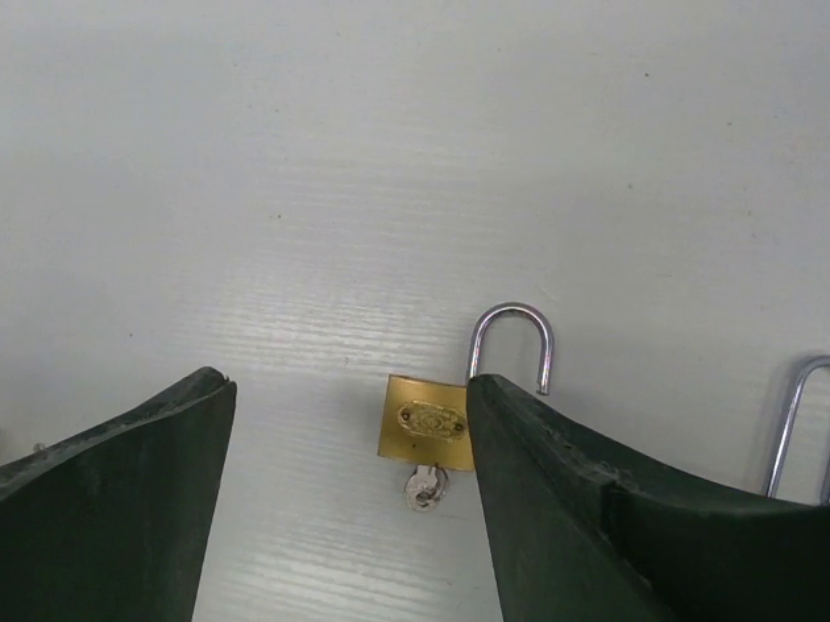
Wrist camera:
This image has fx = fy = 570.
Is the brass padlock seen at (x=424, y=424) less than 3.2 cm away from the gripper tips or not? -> No
